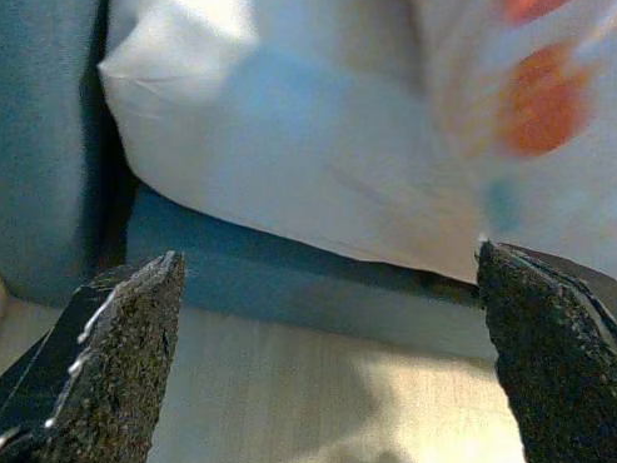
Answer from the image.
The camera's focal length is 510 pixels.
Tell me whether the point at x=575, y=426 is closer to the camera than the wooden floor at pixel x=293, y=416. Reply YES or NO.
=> YES
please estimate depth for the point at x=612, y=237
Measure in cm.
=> About 16.3 centimeters from the camera.
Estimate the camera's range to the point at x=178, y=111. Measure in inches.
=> The point at x=178, y=111 sits about 11.0 inches away.
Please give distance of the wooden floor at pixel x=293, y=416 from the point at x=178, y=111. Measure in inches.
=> That's roughly 15.8 inches.
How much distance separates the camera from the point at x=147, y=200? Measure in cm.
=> Somewhere near 38.1 centimeters.
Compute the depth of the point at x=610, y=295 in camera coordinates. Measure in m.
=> 0.078 meters, roughly.
